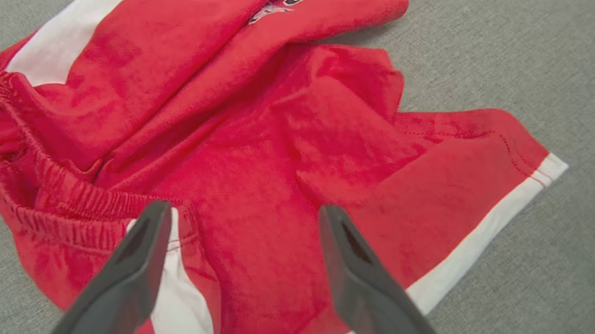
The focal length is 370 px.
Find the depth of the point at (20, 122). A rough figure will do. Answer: 170 millimetres.
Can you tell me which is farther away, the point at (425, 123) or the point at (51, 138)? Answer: The point at (425, 123).
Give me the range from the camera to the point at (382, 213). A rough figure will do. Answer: 184 millimetres.
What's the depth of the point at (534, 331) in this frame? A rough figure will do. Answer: 205 millimetres.
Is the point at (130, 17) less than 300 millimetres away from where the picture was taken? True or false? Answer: True.
